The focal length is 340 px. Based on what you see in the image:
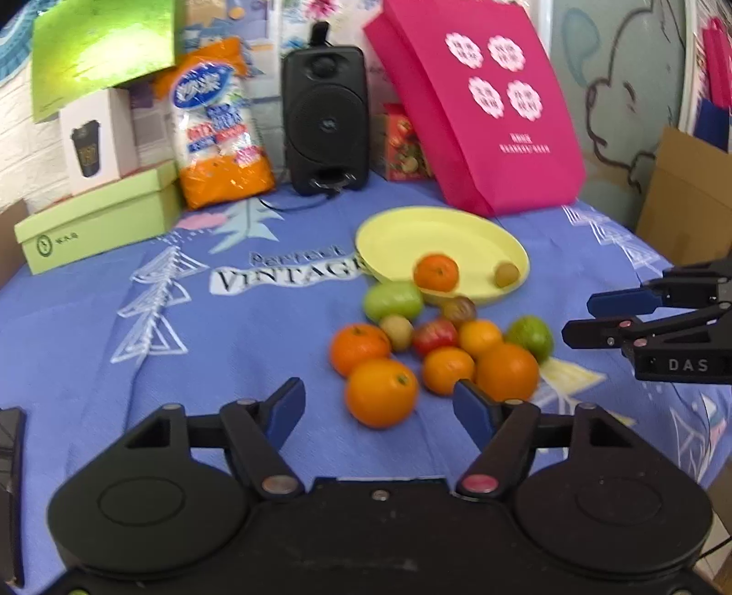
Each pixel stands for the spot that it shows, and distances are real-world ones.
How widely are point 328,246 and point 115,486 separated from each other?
367mm

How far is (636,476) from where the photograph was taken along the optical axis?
51 millimetres

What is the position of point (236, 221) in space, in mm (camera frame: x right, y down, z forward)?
(-202, -120, 456)

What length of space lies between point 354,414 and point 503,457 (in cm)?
14.3

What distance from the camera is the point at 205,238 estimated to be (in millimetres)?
421

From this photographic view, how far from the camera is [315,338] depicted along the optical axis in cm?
26.4

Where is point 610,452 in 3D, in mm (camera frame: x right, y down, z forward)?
(55, 35, 61)

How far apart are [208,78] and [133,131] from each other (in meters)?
0.188

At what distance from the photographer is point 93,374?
0.211 metres

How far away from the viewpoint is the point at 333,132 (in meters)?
0.474

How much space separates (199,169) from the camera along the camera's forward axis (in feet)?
1.507

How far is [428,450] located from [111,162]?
563 millimetres

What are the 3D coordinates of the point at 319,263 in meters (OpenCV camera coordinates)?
(-0.062, -0.044, 0.368)

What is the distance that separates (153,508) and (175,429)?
3.2 cm

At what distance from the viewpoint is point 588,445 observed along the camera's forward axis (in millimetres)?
66

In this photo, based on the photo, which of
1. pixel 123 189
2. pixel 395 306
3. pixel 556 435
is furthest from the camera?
pixel 123 189

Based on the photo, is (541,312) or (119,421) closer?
(119,421)

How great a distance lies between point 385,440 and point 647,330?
0.539 ft

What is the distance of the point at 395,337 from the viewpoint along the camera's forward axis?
0.258 metres

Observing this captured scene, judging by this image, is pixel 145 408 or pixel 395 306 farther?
pixel 395 306

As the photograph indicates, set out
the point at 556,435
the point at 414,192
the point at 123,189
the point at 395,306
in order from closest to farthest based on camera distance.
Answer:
the point at 556,435 < the point at 395,306 < the point at 123,189 < the point at 414,192

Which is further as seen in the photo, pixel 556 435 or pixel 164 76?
pixel 164 76

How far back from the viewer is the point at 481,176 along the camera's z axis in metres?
0.449
